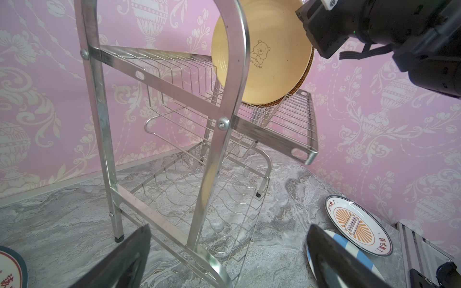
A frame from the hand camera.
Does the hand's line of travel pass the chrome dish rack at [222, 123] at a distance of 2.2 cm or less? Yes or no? no
